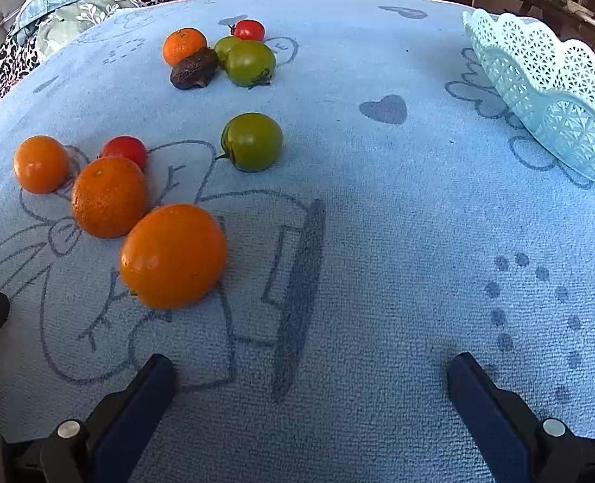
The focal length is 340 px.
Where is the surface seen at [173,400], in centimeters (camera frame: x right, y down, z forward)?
(-4.4, 5.5, 10.3)

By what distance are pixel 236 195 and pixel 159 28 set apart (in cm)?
34.1

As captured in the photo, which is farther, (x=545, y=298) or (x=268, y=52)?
(x=268, y=52)

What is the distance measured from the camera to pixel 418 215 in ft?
0.473

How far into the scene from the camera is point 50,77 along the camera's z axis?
0.294 meters

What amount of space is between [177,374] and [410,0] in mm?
563

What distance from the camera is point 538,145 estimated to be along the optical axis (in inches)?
6.69

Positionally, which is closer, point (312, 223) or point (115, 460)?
point (115, 460)

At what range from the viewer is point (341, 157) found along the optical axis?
0.169m

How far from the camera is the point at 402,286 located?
0.408 ft

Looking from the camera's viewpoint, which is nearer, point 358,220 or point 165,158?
point 358,220

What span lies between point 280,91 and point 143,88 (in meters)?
0.121

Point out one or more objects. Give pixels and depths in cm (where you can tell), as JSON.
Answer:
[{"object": "lace basket", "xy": [583, 116]}, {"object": "blue cloth", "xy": [393, 246], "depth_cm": 13.5}]

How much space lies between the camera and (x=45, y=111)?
23.8 centimetres

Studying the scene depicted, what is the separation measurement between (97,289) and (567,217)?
0.776 ft

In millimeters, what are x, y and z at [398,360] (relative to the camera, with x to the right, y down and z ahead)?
(35, 41, 108)

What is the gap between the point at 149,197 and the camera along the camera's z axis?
0.525 ft

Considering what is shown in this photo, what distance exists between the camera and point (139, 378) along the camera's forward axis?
89 mm
